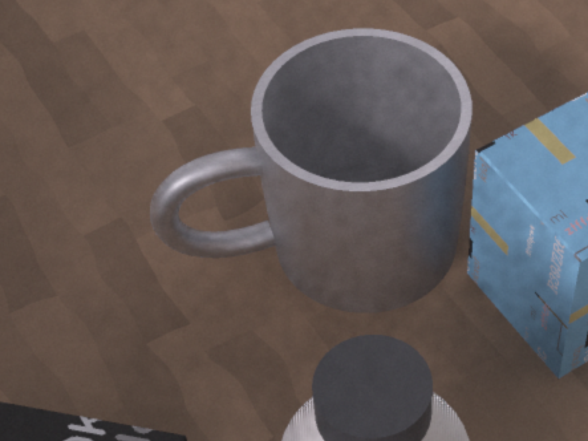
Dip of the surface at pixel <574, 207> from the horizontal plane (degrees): 0
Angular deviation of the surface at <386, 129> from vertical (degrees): 3
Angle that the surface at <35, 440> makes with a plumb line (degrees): 90
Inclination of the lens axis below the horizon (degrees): 51
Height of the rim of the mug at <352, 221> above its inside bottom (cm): 6.7
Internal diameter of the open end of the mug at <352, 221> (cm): 6.8
